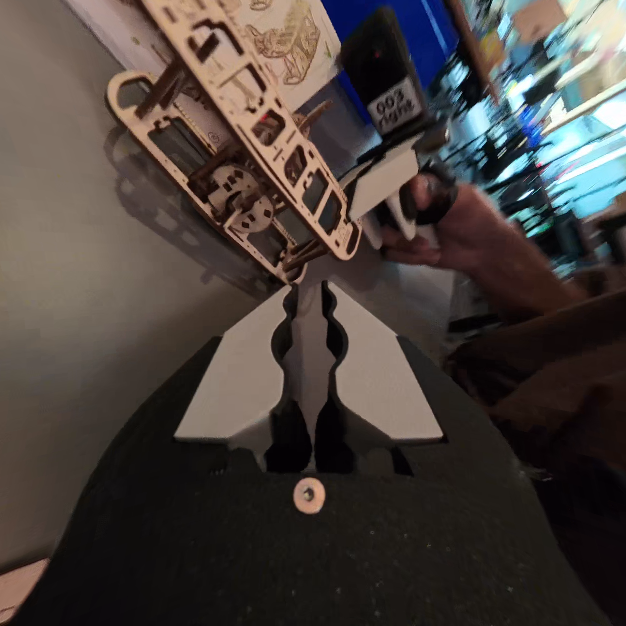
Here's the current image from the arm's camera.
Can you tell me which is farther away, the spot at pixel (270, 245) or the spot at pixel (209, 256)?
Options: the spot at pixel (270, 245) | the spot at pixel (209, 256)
the spot at pixel (270, 245)
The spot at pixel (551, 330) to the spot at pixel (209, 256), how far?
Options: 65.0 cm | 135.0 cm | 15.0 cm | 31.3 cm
31.3 cm
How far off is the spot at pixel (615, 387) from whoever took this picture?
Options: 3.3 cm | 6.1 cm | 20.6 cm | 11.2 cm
20.6 cm
